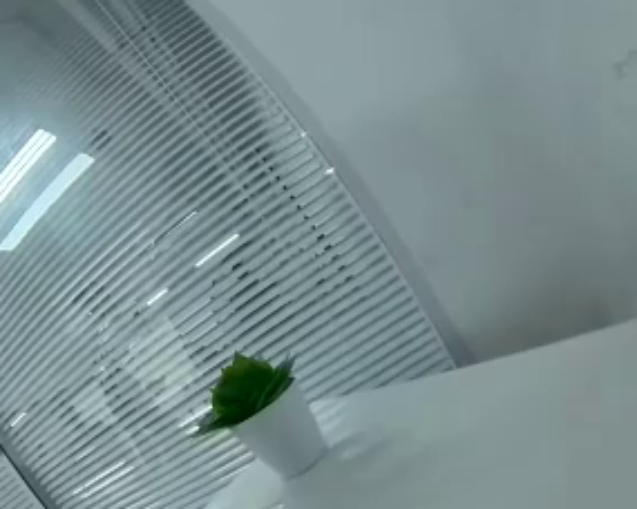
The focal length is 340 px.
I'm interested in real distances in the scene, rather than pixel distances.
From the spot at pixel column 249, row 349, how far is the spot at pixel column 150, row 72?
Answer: 0.624 meters or so.
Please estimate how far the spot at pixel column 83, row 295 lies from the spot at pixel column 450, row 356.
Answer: About 0.766 meters apart.
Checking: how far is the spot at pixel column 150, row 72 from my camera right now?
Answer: The spot at pixel column 150, row 72 sits about 0.669 meters away.
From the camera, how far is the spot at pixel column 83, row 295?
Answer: It's 0.634 meters away.
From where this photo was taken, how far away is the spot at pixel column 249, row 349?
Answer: Its depth is about 0.622 meters.
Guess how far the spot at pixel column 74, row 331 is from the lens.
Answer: I'd estimate 0.628 meters.
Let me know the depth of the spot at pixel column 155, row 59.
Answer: It's about 0.672 meters away.
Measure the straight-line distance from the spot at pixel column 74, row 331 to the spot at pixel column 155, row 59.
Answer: Approximately 0.623 meters.
